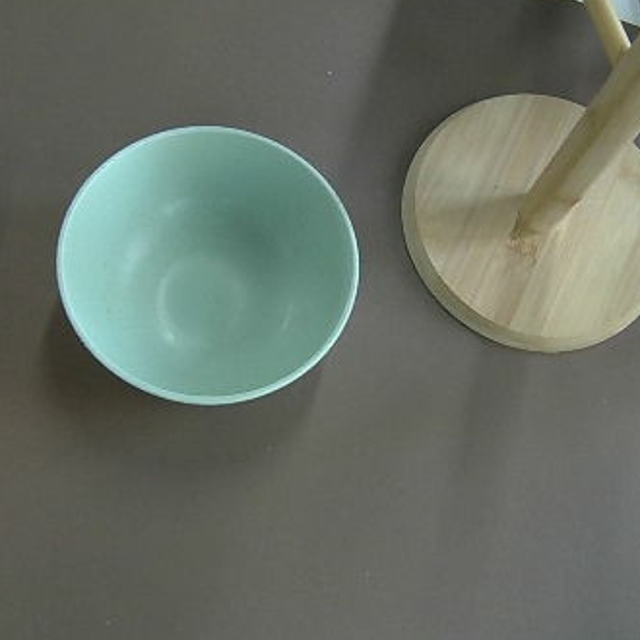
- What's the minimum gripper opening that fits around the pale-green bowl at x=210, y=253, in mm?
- 133 millimetres
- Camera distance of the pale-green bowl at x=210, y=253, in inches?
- 17.8 inches
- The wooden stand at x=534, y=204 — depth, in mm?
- 461 millimetres
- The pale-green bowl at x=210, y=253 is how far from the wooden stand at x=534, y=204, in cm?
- 16.7 centimetres
